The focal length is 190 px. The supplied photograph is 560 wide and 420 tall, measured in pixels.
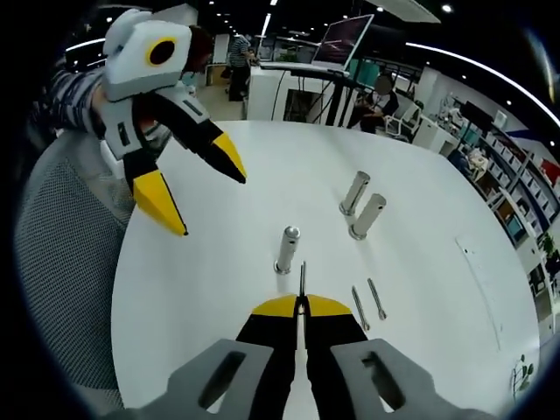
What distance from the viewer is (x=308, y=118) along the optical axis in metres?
2.19

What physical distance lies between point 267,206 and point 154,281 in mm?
172

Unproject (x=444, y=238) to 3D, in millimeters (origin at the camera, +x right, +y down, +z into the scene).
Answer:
(300, 48, 270)

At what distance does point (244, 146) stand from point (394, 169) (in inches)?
14.21

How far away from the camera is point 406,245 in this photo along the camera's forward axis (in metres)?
0.24

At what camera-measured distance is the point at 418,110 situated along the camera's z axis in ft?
7.55

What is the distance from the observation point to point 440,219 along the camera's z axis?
1.017ft

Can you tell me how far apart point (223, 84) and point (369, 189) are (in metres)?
5.02

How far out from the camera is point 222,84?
3.66 meters

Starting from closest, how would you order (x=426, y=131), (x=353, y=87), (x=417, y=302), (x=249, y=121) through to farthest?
(x=417, y=302) < (x=249, y=121) < (x=353, y=87) < (x=426, y=131)

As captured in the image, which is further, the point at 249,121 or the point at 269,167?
the point at 249,121

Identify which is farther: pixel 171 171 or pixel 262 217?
pixel 171 171

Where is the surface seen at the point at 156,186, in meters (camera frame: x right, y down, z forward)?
(-0.086, -0.017, 0.094)

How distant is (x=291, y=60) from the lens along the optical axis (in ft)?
6.54

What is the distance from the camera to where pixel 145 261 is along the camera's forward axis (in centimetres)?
16.0

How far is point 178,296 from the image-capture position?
147 mm
